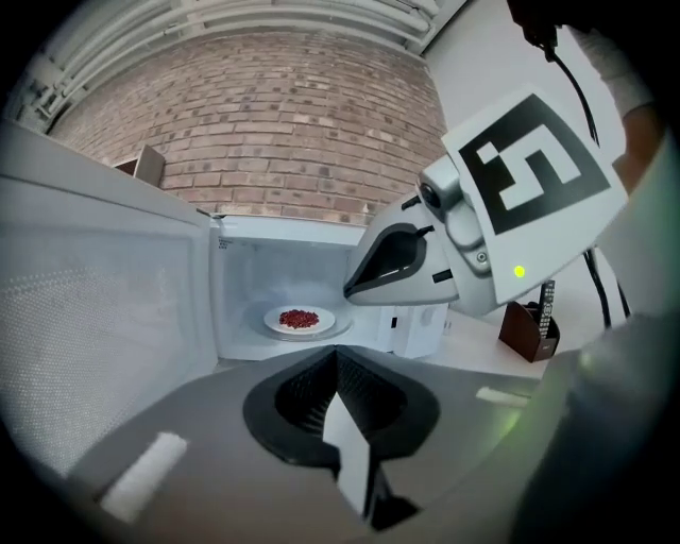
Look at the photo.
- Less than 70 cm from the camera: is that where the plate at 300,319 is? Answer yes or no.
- Yes
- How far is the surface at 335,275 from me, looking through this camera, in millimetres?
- 519 mm
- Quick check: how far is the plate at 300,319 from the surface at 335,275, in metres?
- 0.224 m
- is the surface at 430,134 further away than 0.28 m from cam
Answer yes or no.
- Yes
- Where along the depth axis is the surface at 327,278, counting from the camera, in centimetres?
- 51.6 cm
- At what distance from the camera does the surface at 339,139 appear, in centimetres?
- 53.1 cm
